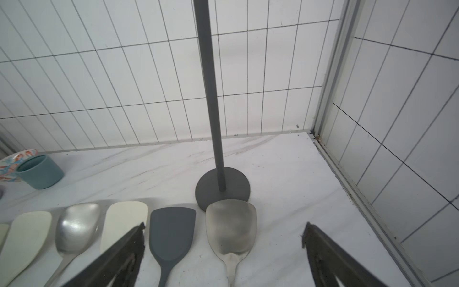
sideways offset the polished handle at (67,258) vs gripper
Answer in meters. 0.311 m left.
sideways offset the metal spatula at (230,214) vs gripper
Answer in meters. 0.013 m right.
My camera shows the polished handle at (67,258); should I move up or down in this frame to point straight at it? Down.
How much more must the gripper move forward for its fingers to be level with the metal spatula at (230,214) (meters)? Approx. 0.170 m.
